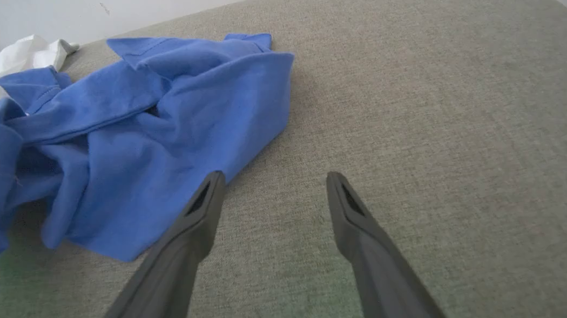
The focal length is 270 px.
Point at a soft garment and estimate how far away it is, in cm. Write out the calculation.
Pixel: (106, 145)
Endpoints: (89, 75), (130, 259)
Span in the image = √((130 - 89)² + (259 - 75)²) = 189 px
Physical span ≈ 11.3 cm
Depth = focal length × physical span / span in the image = 270 × 11.3 / 189 = 16.1 cm
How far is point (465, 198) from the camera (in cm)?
13.5
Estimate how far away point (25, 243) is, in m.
0.160
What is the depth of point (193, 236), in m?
0.078
